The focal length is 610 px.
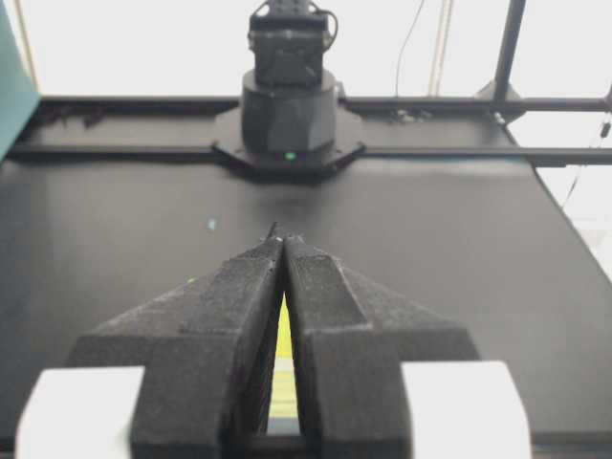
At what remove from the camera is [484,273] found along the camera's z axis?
1.947 feet

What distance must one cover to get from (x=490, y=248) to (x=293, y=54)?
0.304 meters

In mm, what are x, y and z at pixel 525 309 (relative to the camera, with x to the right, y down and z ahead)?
(208, 76, 548)

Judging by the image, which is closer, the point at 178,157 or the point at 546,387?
the point at 546,387

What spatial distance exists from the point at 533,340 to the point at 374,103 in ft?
1.803

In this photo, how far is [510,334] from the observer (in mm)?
518

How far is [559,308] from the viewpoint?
1.800ft

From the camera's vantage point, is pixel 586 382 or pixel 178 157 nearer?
pixel 586 382

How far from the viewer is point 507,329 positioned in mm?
523

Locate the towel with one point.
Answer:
(284, 335)

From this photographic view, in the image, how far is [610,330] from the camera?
52.4cm

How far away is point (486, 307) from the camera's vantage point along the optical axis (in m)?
0.548

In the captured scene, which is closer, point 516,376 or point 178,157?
point 516,376

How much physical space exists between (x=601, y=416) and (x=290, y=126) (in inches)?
17.97

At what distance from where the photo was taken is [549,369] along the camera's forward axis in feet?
1.581

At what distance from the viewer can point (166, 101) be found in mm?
962

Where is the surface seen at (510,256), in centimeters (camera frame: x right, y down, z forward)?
(22.0, 3.2, 62.0)
